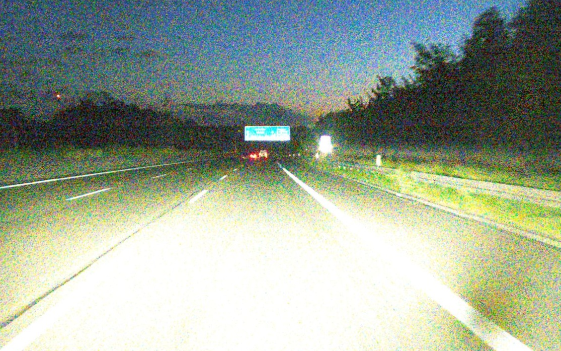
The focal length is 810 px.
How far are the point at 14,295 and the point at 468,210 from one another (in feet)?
46.0

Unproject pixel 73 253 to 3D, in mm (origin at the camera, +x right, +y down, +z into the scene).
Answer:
(-2923, 1045, 11492)

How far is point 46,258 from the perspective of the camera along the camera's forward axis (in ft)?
35.9

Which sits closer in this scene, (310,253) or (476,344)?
(476,344)

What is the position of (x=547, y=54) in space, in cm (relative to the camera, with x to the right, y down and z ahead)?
(744, -322, 2257)

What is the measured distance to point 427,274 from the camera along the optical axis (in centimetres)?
1018

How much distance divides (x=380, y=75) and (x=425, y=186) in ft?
114

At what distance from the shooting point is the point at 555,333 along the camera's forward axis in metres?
7.03

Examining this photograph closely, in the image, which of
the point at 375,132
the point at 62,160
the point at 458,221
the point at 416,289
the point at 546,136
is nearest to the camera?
the point at 416,289

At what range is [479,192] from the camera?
68.9 ft

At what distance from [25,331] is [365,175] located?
33.9 metres

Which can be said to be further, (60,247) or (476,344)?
(60,247)

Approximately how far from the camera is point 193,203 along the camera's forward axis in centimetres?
2232

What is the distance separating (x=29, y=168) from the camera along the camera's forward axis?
36335 mm

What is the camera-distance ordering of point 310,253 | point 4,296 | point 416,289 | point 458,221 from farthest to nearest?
point 458,221 → point 310,253 → point 416,289 → point 4,296

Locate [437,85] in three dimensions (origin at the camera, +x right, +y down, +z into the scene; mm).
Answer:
(7308, -4001, 37806)

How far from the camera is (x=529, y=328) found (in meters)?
7.18

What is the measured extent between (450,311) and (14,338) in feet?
12.9

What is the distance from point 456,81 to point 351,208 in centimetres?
1426

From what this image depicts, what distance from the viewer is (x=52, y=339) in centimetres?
642

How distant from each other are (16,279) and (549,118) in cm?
1781

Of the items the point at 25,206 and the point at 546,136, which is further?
the point at 546,136

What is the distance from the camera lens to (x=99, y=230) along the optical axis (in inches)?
581
